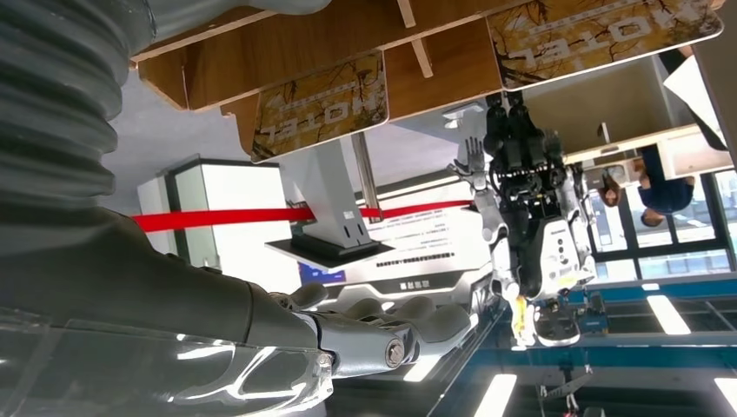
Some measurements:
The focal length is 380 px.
From the camera's point of view, is the point at (x=685, y=167) more than 5.3 meters away? Yes or no?
no
Quick check: how far is the point at (x=557, y=290) from the point at (x=685, y=167) (m)? Round it.
roughly 1.3 meters
Along the viewing direction, how far away is the point at (x=557, y=290) (m)? Round it.
roughly 1.9 meters
What's the z-distance of the point at (x=520, y=332) from the camera (m)? Round it.
roughly 1.9 meters
Less than 1 meter from the camera: is that where the point at (x=502, y=99) is? Yes or no?
no
From where this photo was taken, how far away is the point at (x=481, y=186) (m)? Round it.
roughly 1.9 meters
